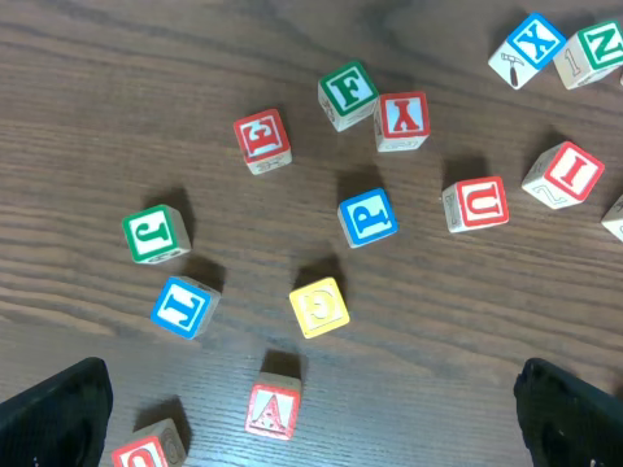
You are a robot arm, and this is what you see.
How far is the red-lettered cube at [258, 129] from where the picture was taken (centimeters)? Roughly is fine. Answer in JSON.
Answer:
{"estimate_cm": 27}
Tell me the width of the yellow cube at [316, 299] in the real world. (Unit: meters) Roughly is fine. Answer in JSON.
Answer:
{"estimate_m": 0.03}
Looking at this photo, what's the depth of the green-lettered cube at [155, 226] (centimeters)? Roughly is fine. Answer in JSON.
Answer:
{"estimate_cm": 27}
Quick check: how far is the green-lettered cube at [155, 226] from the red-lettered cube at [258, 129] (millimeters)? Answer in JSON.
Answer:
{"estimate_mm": 91}
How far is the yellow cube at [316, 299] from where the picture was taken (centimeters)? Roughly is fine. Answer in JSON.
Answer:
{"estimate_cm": 26}
